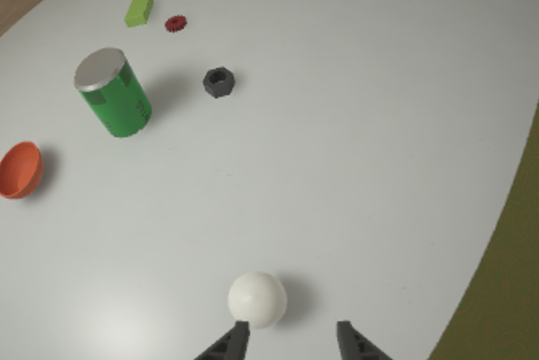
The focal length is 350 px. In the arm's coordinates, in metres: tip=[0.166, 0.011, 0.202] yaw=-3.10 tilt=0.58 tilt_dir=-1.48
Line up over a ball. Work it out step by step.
Ball: pixel (257, 299)
Spot straight below the gripper: (300, 337)
Offset right in the image ≈ -0.038 m
Offset up in the image ≈ 0.034 m
Image right, in the arm's axes = (cos(yaw), sin(yaw)) = (cos(-3.10), sin(-3.10)) = (-0.999, -0.042)
Image up, in the arm's axes = (-sin(yaw), cos(yaw)) = (0.042, -0.999)
Move = offset right × image right + offset up × image up = -0.038 × (-0.999, -0.042) + 0.034 × (0.042, -0.999) = (0.039, -0.032) m
Target = tip + move = (0.166, 0.011) + (0.039, -0.032) = (0.205, -0.021) m
Distance to move = √(0.039² + (-0.032)²) = 0.050 m
Lined up before moving (within 0.02 m)? 0.050 ≥ 0.02, so no
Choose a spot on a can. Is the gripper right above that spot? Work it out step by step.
Can: pixel (113, 92)
Spot straight below the gripper: (300, 337)
Offset right in the image ≈ -0.220 m
Offset up in the image ≈ 0.254 m
Image right, in the arm's axes = (cos(yaw), sin(yaw)) = (cos(-3.10), sin(-3.10)) = (-0.999, -0.042)
Image up, in the arm's axes = (-sin(yaw), cos(yaw)) = (0.042, -0.999)
Move = offset right × image right + offset up × image up = -0.220 × (-0.999, -0.042) + 0.254 × (0.042, -0.999) = (0.230, -0.245) m
Target = tip + move = (0.166, 0.011) + (0.230, -0.245) = (0.396, -0.234) m
Distance to move = √(0.230² + (-0.245)²) = 0.336 m
Lined up (within 0.02 m)? 0.336 ≥ 0.02, so no
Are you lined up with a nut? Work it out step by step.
Nut: pixel (217, 78)
Spot straight below the gripper: (300, 337)
Offset right in the image ≈ -0.117 m
Offset up in the image ≈ 0.340 m
Image right, in the arm's axes = (cos(yaw), sin(yaw)) = (cos(-3.10), sin(-3.10)) = (-0.999, -0.042)
Image up, in the arm's axes = (-sin(yaw), cos(yaw)) = (0.042, -0.999)
Move = offset right × image right + offset up × image up = -0.117 × (-0.999, -0.042) + 0.340 × (0.042, -0.999) = (0.131, -0.335) m
Target = tip + move = (0.166, 0.011) + (0.131, -0.335) = (0.297, -0.324) m
Distance to move = √(0.131² + (-0.335)²) = 0.360 m
Lined up (within 0.02 m)? 0.360 ≥ 0.02, so no
